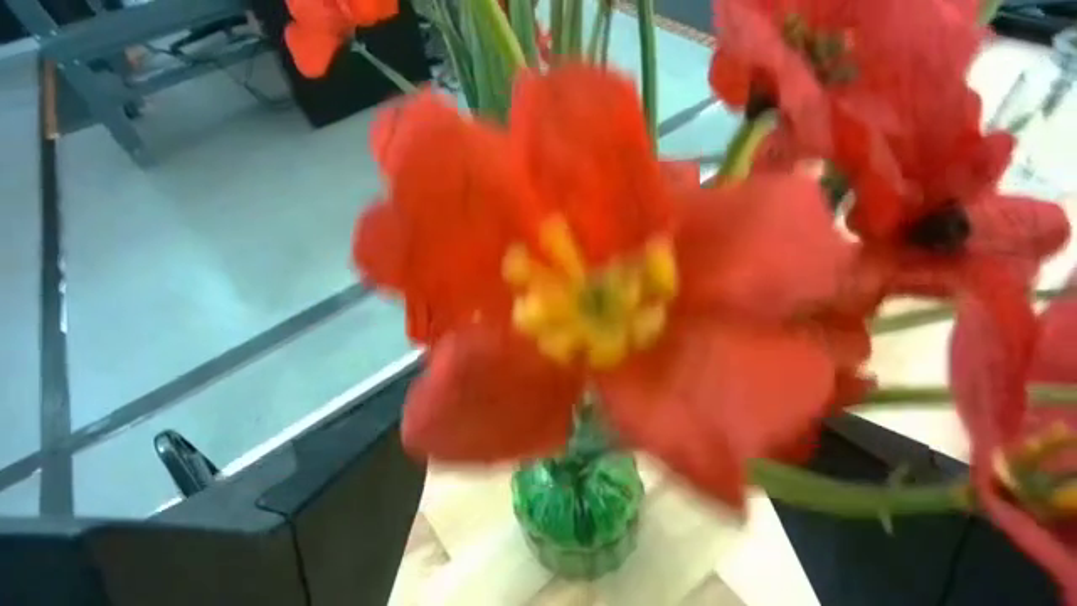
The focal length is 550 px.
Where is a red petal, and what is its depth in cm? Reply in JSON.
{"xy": [492, 396], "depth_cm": 7.0}
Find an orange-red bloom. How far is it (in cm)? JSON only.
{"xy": [611, 280], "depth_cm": 6.9}
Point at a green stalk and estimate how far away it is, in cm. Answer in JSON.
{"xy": [850, 499], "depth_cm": 7.6}
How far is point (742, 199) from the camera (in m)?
0.069
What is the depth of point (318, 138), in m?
2.342
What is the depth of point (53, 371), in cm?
163.3
